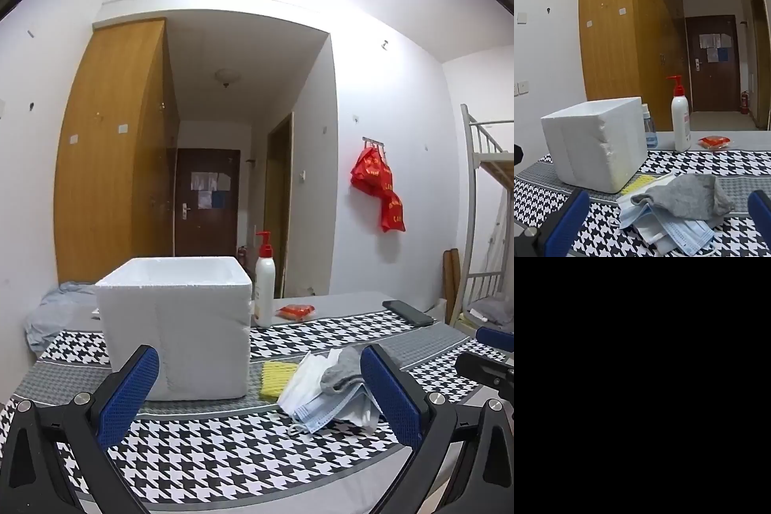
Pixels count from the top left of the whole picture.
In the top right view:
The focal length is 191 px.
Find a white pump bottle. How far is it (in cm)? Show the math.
Position in the image: (681, 120)
Opposite edges: (677, 76), (683, 151)
Span in pixels = sqrt((683 - 677)^2 + (151 - 76)^2) = 75 px
True span ≈ 20.0 cm
Distance from the camera = focal length * true span / span in pixels = 191 * 20.0 / 75 = 50.9 cm
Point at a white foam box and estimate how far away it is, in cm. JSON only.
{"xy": [596, 141], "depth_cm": 31.6}
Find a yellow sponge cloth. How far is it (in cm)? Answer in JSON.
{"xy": [639, 184], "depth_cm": 35.4}
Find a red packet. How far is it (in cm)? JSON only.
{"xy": [715, 141], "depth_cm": 49.6}
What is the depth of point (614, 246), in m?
0.229
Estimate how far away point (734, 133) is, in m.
0.597
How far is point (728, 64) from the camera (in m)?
3.565
